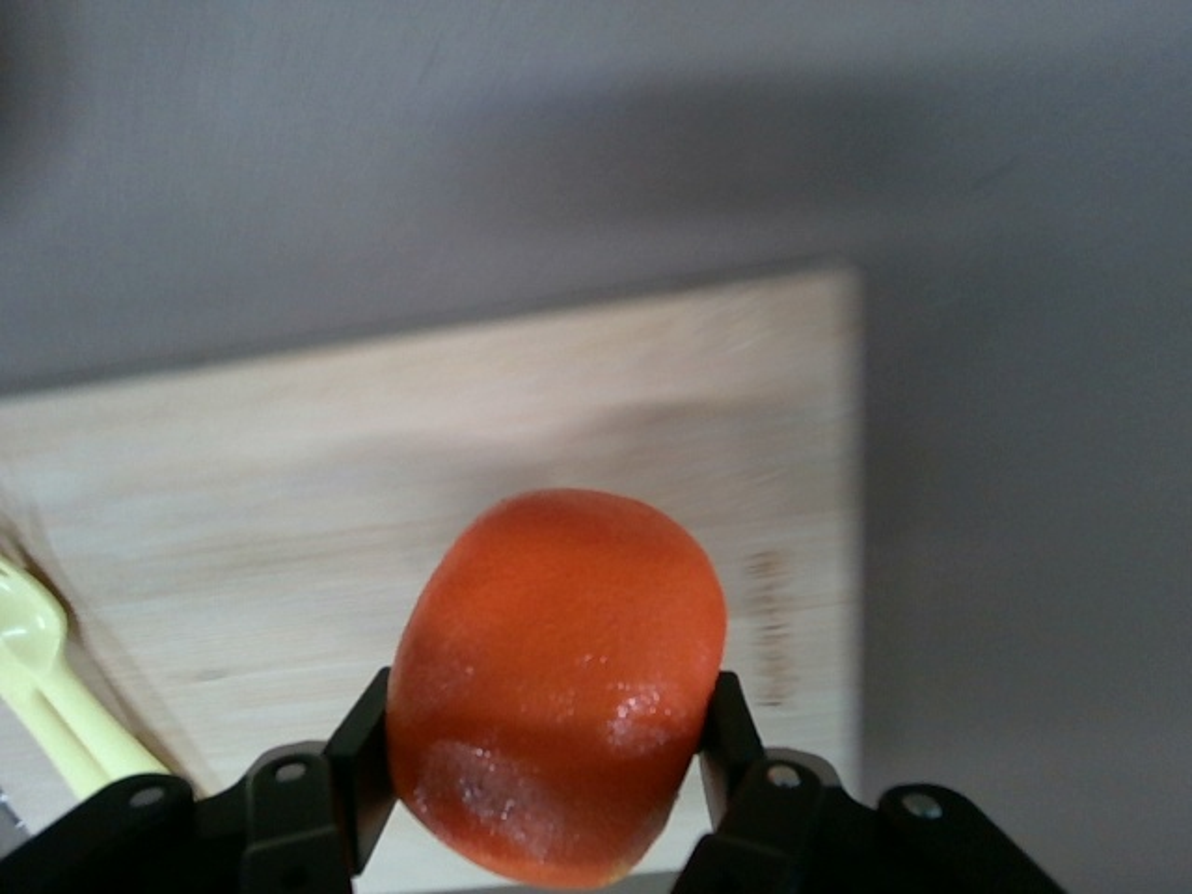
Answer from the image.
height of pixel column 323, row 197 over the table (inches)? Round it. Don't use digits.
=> zero inches
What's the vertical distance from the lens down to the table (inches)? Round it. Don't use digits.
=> eight inches
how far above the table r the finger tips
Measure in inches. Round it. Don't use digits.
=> three inches
